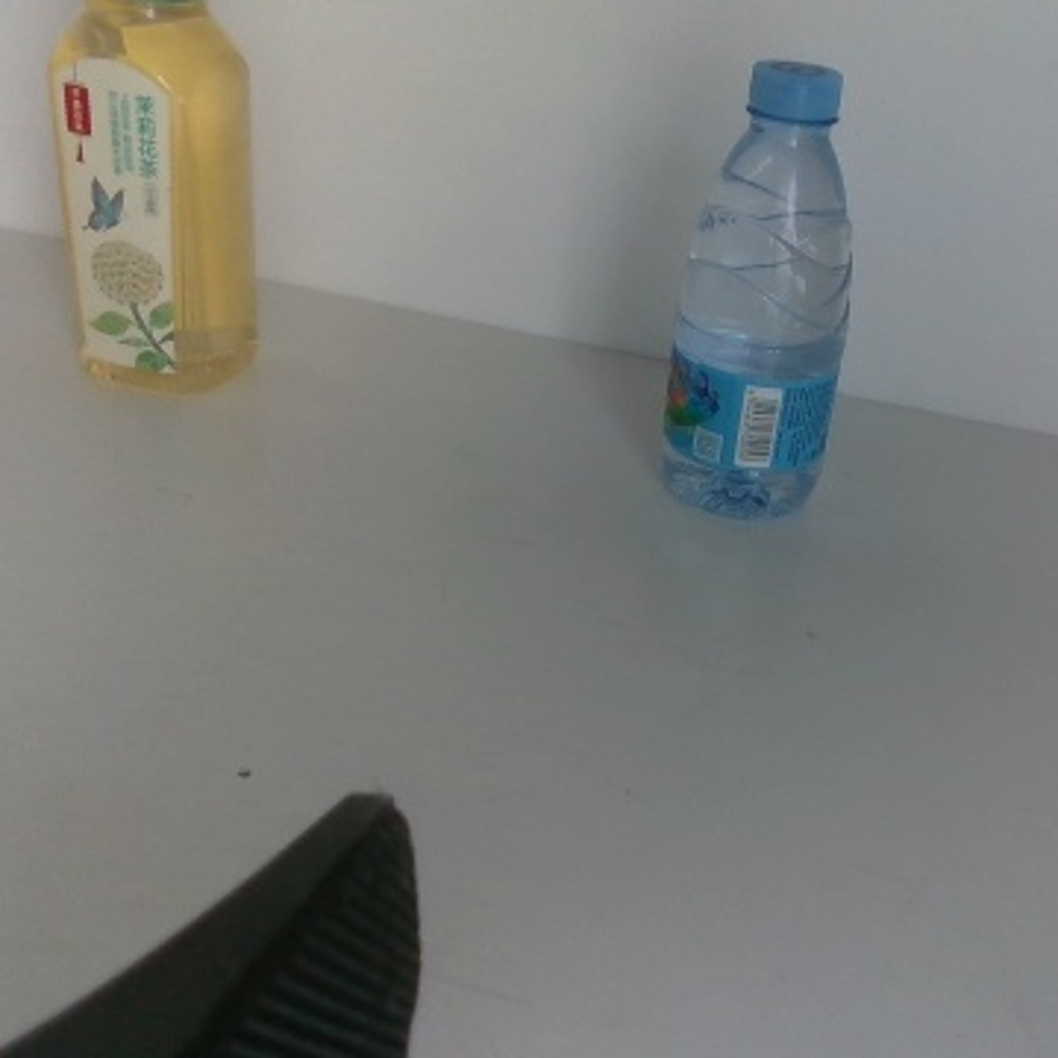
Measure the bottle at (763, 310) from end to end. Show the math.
Actual size: about 16.8 cm
Edge pixels: (734, 517), (799, 63)
Size in the image = sqrt((799 - 734)^2 + (517 - 63)^2) = 459 px
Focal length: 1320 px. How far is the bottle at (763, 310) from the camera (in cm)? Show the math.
Depth = focal length * actual size / size in the image = 1320 * 16.8 / 459 = 48.3 cm
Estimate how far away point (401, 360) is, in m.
0.63
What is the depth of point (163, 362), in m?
0.55
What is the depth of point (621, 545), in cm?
49.9
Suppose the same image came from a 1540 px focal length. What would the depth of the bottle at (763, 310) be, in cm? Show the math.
Depth = focal length * actual size / size in the image = 1540 * 16.8 / 459 = 56.4 cm
